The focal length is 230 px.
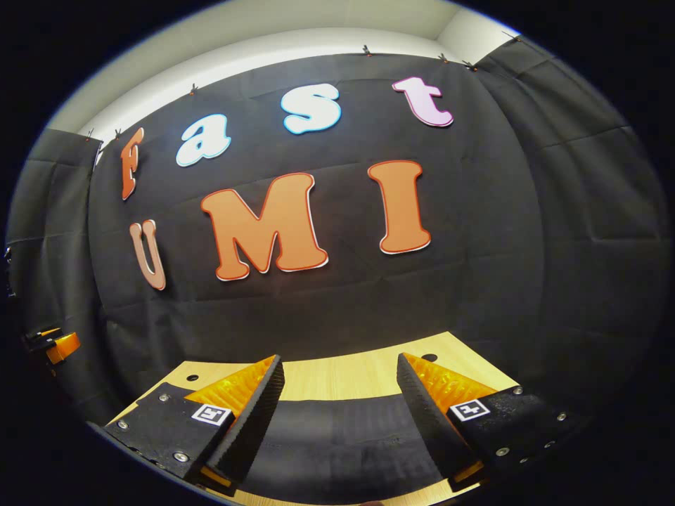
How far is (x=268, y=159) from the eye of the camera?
612mm

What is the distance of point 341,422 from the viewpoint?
35.9 centimetres

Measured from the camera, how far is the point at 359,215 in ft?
2.14

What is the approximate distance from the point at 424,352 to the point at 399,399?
0.26 metres

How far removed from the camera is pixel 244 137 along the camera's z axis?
1.951 ft

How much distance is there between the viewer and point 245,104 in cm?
57.1

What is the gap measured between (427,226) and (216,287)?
0.71 meters

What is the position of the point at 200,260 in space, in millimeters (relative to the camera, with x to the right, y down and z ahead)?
(-441, 24, 632)

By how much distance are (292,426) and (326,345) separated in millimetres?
371

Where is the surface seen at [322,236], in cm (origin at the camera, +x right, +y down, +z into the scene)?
(-4.3, -5.4, 64.6)

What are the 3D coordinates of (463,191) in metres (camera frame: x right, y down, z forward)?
(0.432, -0.243, 0.664)

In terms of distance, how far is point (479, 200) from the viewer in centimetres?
67.1

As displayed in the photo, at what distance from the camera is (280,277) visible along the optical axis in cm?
65.2

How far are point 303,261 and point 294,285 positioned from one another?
8.9cm

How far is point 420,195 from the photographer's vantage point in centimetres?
65.4

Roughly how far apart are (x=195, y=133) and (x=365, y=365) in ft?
3.50

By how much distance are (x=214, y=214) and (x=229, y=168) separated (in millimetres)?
176

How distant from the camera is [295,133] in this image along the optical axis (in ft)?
1.98
